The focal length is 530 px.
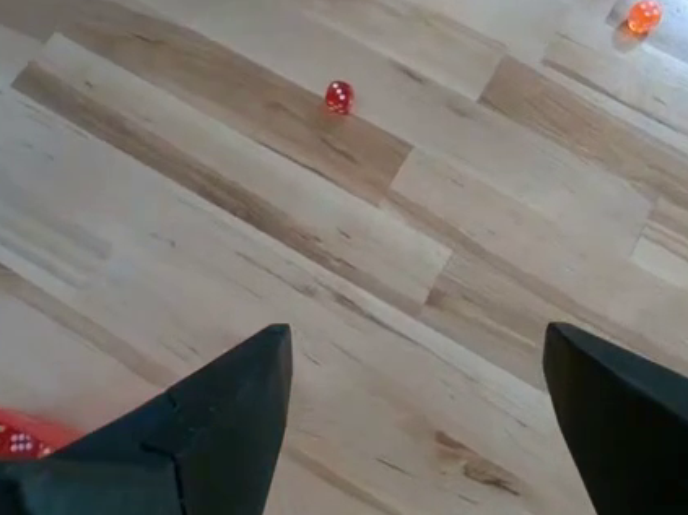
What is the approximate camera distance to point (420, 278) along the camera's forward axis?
291 mm

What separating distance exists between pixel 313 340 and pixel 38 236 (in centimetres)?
16.6

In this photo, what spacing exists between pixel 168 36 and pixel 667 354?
1.136 feet

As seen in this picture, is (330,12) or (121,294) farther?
(330,12)

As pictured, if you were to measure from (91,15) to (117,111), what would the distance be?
0.07 m

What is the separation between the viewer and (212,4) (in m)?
0.34

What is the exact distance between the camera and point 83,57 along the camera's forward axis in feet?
1.09

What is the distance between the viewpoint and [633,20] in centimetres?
31.6

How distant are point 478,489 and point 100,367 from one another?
207 millimetres

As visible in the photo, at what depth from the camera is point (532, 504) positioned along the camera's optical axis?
26.2 cm

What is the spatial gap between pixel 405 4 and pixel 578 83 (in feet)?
0.39

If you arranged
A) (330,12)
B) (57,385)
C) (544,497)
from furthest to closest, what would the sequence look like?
(330,12) > (57,385) > (544,497)

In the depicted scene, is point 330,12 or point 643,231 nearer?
point 643,231

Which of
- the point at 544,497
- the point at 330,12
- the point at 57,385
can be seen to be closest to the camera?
the point at 544,497

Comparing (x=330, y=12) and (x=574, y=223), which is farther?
(x=330, y=12)

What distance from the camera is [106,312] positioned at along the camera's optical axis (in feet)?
0.97

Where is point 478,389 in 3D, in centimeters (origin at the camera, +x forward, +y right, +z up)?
(27.6, 7.2, -6.9)

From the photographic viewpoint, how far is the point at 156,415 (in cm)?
7.0

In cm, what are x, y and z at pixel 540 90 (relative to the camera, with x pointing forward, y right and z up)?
(31.3, 12.0, 10.2)

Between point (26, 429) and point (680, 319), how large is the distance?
322 millimetres

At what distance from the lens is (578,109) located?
0.31 metres

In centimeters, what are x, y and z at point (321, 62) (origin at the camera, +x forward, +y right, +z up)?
(32.4, -1.3, 12.0)

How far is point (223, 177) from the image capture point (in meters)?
0.31
